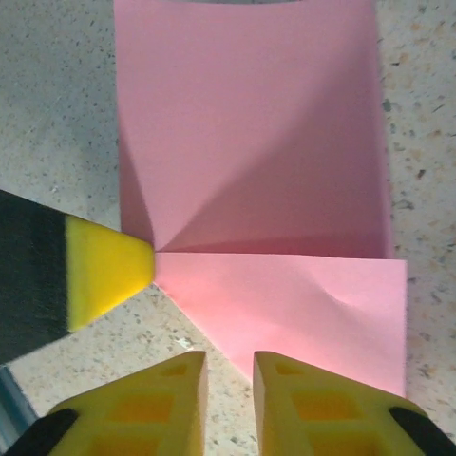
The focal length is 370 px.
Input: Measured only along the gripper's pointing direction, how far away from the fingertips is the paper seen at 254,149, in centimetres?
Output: 10.1cm
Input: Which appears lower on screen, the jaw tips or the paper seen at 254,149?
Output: the jaw tips
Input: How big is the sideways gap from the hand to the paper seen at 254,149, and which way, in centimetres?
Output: 1.2cm right
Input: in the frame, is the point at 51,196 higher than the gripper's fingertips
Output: yes
